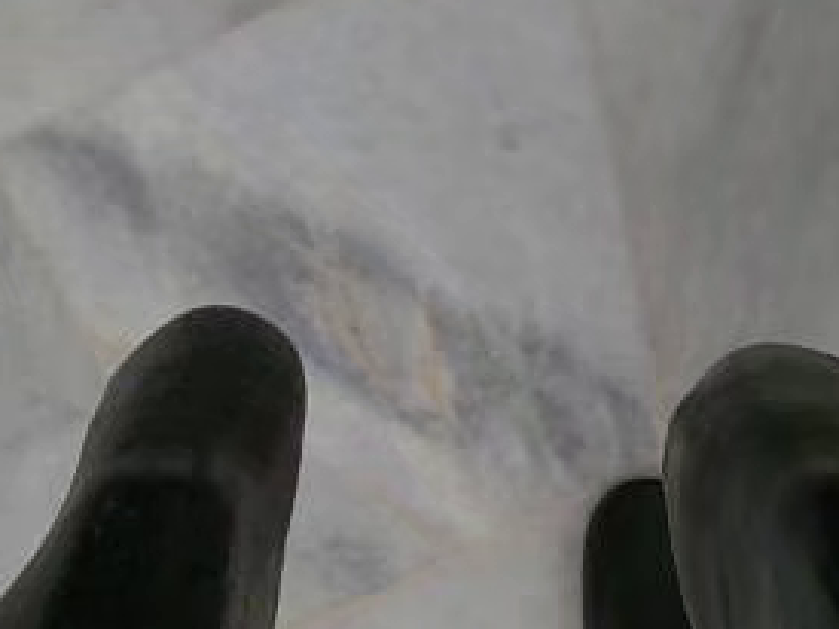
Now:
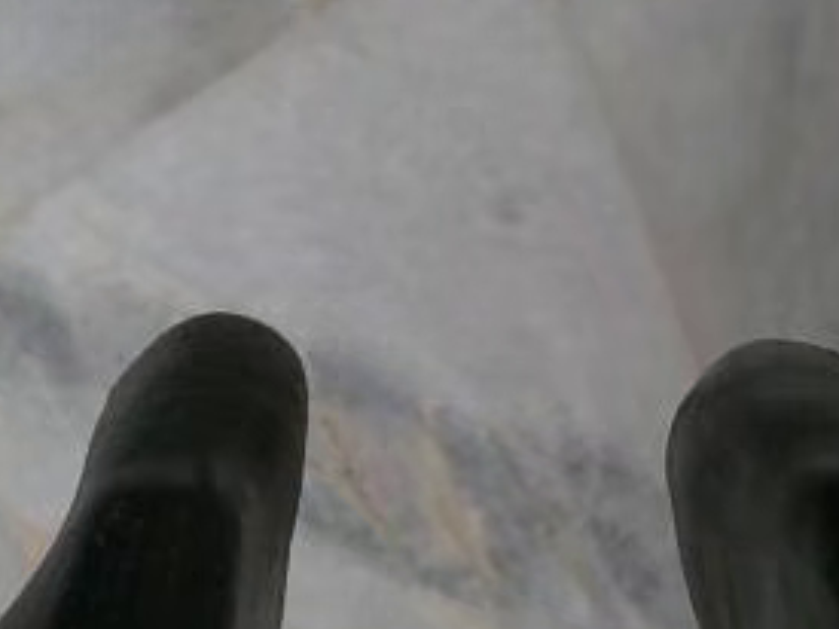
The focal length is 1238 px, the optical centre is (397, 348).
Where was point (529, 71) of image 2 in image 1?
[541, 28]
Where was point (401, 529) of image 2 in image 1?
[389, 377]
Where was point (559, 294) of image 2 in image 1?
[539, 211]
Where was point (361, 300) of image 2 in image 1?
[382, 194]
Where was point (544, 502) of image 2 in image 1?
[503, 371]
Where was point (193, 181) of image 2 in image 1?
[260, 81]
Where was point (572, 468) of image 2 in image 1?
[527, 348]
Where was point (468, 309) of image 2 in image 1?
[465, 213]
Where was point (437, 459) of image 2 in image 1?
[425, 327]
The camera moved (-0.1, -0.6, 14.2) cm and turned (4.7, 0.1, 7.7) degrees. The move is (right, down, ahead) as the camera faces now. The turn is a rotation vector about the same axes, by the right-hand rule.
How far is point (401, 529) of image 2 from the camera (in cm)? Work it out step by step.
Same point in image 1: (389, 377)
Lens distortion: small
Corrected for the turn = (389, 377) rotated by (-4.7, -0.1, -7.7) degrees = (398, 480)
Shift in y = 480 - 529 = -49 px
Pixels from centre = 480 - 348 = 132 px
Depth = (focal length * move down - pixels from centre * move ahead) / shift = (1238 * (-0.6) - 132 * 14.2) / (-49) = (-742.8 - 1874.4) / (-49) = -2617.2 / (-49) = 53.4 cm
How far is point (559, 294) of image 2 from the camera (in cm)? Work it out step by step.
Same point in image 1: (539, 211)
Lens distortion: small
Corrected for the turn = (539, 211) rotated by (-4.7, -0.1, -7.7) degrees = (523, 295)
Shift in x = 523 - 559 = -36 px
Pixels from centre = 523 - 397 = 126 px
Depth = (focal length * move right - pixels from centre * move ahead) / shift = (1238 * (-0.1) - 126 * 14.2) / (-36) = (-123.8 - 1789.2) / (-36) = -1913 / (-36) = 53.1 cm
